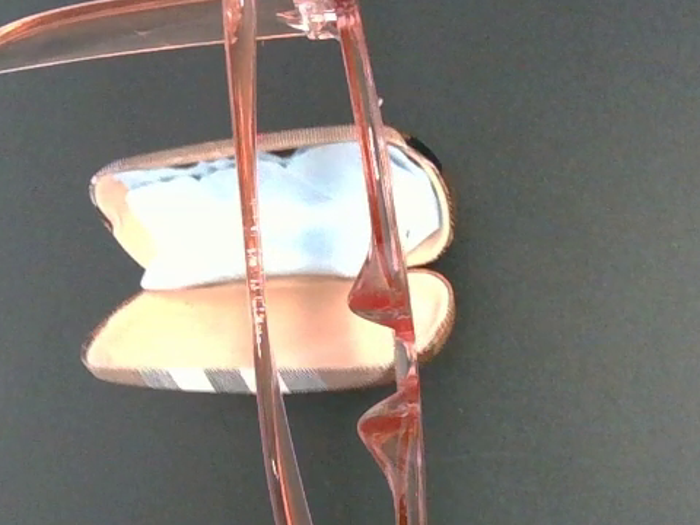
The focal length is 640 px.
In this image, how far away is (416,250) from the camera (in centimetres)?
24.2

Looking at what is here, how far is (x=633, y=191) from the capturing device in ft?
0.72

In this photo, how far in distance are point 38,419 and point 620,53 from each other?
33.3 cm

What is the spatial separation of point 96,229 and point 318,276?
0.489 ft

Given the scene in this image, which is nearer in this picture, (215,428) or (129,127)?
(215,428)

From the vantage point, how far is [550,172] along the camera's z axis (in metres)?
0.24

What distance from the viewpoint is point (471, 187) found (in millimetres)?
250

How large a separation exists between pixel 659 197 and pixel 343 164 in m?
0.11

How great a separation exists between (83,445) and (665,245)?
0.954ft

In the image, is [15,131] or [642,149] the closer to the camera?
[642,149]

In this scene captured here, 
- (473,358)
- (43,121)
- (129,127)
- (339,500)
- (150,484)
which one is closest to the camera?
(473,358)

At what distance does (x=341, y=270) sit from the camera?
0.25 meters

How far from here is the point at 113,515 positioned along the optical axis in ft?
1.05

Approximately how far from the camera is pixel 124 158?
0.34 m

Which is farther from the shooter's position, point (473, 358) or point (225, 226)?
point (225, 226)

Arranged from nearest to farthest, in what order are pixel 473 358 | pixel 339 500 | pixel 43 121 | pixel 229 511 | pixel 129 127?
pixel 473 358 < pixel 339 500 < pixel 229 511 < pixel 129 127 < pixel 43 121

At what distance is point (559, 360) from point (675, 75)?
111mm

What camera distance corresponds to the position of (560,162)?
234 mm

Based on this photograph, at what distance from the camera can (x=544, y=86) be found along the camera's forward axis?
0.790ft

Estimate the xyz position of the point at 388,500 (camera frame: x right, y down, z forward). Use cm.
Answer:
(1.6, 9.6, 25.1)

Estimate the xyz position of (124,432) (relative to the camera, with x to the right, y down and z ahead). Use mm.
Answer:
(-110, 84, 321)

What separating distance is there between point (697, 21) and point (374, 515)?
223mm

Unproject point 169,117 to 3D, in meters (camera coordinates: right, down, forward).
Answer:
(-0.089, -0.072, 0.330)
